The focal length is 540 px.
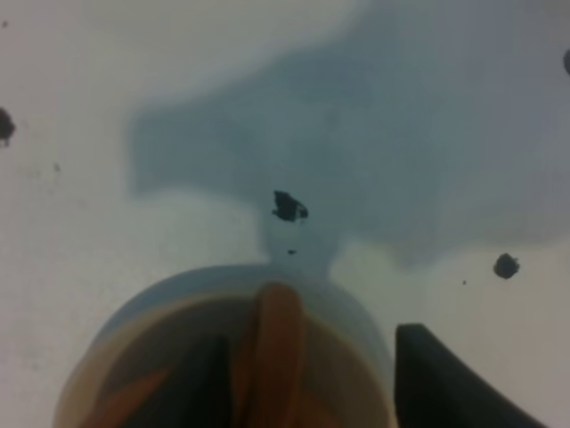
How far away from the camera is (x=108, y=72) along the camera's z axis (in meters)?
0.15

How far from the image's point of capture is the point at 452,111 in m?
0.15

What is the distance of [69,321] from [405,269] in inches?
4.10

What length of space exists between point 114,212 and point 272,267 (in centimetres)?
4.9

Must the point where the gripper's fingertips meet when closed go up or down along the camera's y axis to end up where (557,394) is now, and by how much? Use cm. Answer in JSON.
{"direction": "down", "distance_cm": 2.9}

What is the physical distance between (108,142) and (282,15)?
6.0cm

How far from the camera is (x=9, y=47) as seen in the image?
147mm

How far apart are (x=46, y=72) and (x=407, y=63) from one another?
0.10 m

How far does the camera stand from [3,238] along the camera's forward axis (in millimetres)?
160

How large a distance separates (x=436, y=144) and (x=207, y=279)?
0.08 meters

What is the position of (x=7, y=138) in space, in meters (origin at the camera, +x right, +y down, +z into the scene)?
(-0.078, -0.021, 0.153)

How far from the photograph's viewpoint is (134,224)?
0.16 meters

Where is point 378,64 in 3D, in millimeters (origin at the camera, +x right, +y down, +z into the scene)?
(25, -42, 151)

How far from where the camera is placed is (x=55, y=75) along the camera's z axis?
5.88 inches

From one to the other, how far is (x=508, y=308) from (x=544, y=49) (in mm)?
77

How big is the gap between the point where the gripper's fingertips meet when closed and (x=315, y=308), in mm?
49

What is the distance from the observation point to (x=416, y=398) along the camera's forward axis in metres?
0.11

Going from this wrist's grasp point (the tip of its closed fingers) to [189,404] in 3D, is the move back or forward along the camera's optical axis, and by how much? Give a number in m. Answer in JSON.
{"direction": "back", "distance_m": 0.027}

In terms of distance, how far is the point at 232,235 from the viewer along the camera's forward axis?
16.2cm

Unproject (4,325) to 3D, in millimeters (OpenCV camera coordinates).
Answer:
(-86, 34, 167)

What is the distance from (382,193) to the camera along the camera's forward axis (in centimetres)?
16.0

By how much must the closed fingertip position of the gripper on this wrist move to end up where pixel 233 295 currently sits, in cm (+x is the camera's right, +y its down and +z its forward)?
(-1.9, -0.5, 4.7)
